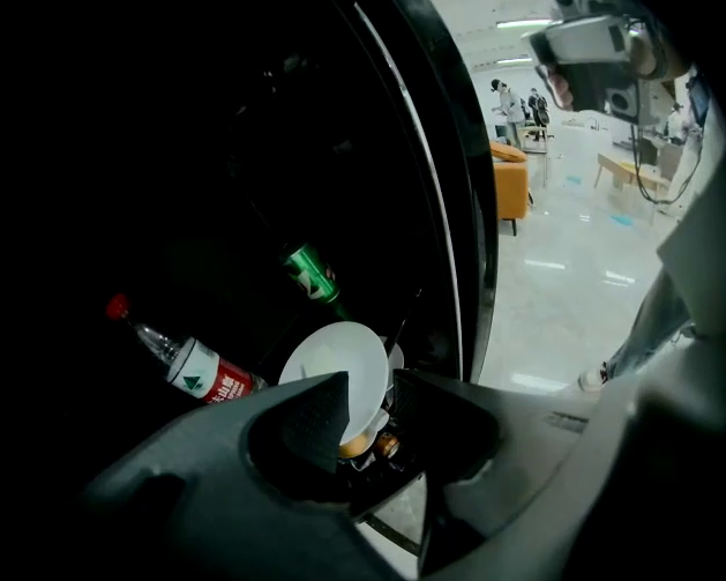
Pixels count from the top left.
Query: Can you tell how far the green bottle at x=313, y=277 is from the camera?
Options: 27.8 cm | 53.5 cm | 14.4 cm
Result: 27.8 cm
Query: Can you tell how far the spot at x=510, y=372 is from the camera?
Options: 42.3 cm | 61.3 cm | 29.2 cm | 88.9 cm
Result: 61.3 cm
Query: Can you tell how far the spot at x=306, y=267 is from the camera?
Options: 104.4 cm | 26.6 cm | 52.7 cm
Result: 26.6 cm
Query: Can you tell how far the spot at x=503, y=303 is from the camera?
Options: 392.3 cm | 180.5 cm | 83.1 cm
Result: 83.1 cm
